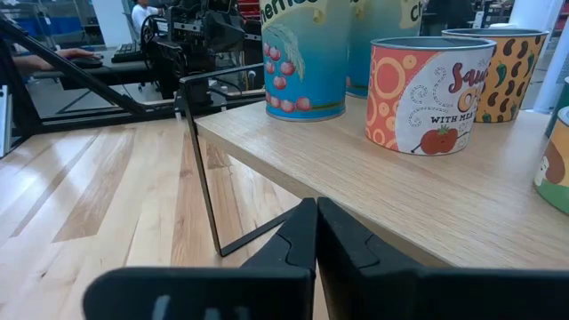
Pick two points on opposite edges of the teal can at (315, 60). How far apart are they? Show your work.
Physical size ≈ 5.9 cm
Endpoints: (264, 60), (347, 60)
Size in the image = 347 − 264 = 83 px
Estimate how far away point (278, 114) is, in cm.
22.0
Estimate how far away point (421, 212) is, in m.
0.12
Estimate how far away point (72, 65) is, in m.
0.60
